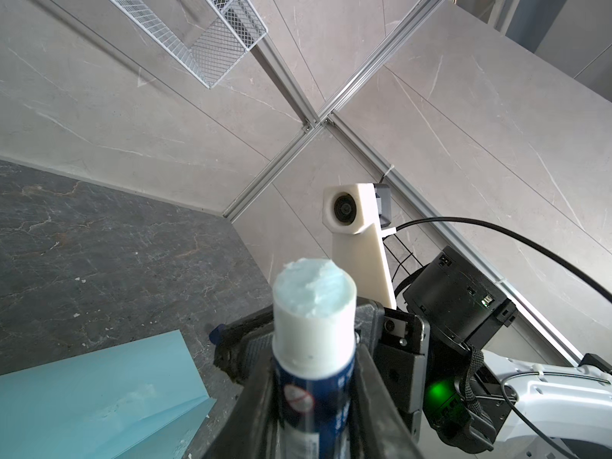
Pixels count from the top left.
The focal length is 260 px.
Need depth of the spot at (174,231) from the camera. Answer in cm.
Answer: 59.7 cm
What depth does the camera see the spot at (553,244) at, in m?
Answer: 0.577 m
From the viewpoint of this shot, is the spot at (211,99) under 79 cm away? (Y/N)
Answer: Y
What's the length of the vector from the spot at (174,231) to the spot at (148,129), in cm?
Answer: 20.9 cm
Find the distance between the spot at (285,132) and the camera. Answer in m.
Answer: 0.796 m
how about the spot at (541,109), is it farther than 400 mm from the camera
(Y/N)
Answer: Y
